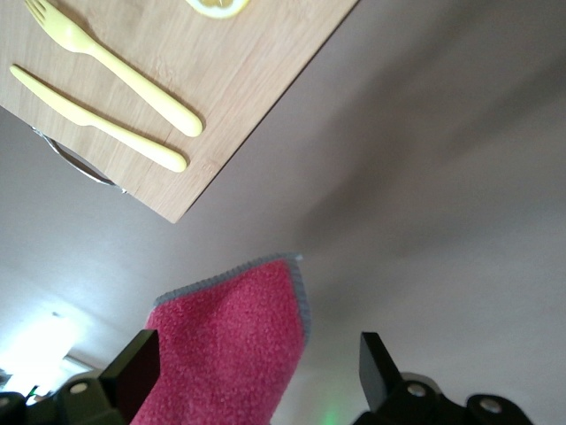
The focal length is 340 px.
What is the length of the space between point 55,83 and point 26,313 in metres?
0.66

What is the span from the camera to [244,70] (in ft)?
0.83

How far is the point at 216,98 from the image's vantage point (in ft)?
0.90

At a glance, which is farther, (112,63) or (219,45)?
(112,63)

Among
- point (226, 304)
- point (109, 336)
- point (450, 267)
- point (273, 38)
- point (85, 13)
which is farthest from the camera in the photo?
point (109, 336)

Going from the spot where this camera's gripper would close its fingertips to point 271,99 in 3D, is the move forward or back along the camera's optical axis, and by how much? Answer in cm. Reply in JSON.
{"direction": "forward", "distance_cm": 9.9}

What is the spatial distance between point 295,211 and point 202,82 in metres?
0.15

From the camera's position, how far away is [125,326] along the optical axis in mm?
650

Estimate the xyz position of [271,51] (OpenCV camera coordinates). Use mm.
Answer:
(-10, -114, 240)

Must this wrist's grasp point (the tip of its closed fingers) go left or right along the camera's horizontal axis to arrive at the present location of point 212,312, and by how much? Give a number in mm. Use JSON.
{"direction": "left", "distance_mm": 34}

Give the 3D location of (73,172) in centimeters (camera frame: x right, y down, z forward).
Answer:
(-24.7, -4.9, 39.6)

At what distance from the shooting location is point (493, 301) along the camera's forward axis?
14.22 inches

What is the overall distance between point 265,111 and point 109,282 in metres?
0.44

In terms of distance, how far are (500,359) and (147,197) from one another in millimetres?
469

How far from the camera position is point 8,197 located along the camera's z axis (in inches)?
18.29

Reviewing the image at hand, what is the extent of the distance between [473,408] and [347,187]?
0.23m

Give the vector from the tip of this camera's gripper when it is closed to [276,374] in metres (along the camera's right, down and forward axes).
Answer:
(0.006, 0.031, 0.029)

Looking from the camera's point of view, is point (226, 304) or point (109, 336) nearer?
point (226, 304)

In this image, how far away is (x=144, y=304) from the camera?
1.865ft

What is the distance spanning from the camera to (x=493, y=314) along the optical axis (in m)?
0.38

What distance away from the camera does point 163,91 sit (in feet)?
0.92

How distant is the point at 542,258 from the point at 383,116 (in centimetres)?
20.3

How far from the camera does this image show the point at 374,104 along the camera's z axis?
0.26 meters

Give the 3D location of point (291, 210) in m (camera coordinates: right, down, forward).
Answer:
(0.006, -0.004, 0.349)

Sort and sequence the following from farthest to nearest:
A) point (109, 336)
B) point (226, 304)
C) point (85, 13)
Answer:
point (109, 336)
point (85, 13)
point (226, 304)

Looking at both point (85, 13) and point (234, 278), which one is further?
point (85, 13)

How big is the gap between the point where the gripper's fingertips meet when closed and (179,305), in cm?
7.3
